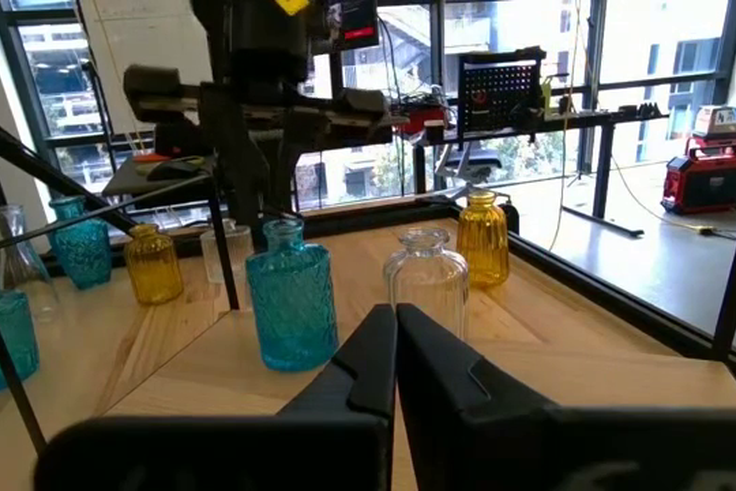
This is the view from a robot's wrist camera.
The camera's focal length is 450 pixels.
Relative to my fingers, the teal vase at <288, 295> is on my left.
The fingertips would come level with the teal vase at <288, 295> after a forward move of nineteen centimetres.
